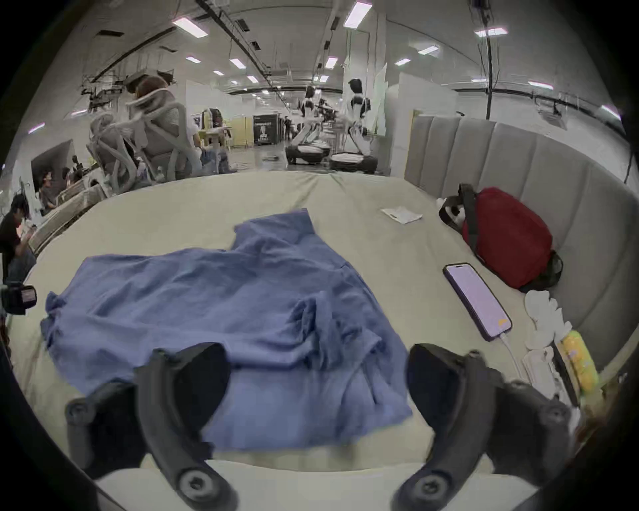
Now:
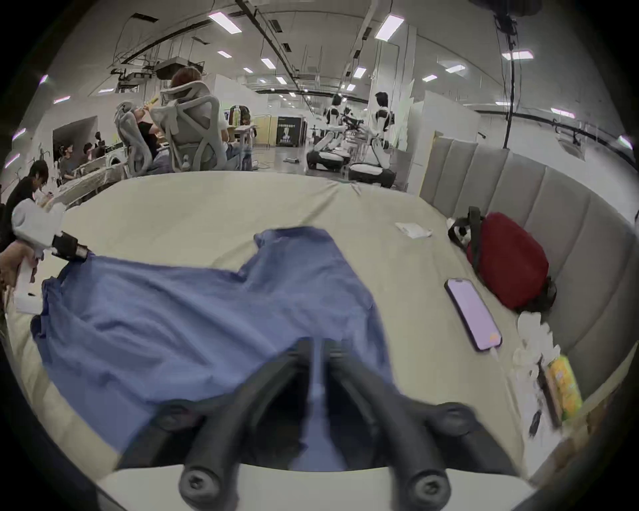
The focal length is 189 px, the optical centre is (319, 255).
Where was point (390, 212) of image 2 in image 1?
[375, 198]
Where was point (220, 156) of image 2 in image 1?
[195, 162]
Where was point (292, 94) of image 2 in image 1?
[265, 92]
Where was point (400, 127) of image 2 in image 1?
[377, 113]
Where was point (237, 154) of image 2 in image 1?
[213, 159]
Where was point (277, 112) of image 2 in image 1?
[251, 111]
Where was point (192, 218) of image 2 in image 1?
[166, 231]
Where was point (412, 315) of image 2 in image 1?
[412, 310]
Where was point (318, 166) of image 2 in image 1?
[297, 160]
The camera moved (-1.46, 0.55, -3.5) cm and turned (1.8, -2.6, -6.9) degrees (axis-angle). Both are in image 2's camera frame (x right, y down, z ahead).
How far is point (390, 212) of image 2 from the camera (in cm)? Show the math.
In image 1: (375, 198)
Lens distortion: small
Corrected for the turn = (375, 198) rotated by (-1.8, 2.6, 6.9) degrees = (390, 211)
Parallax in y = 211 - 212 = -1 px, too small to triangulate
Depth by eye ≈ 59.1 cm
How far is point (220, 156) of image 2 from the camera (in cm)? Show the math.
In image 1: (195, 162)
Lens distortion: too large to triangulate
Depth by eye ≈ 104.5 cm
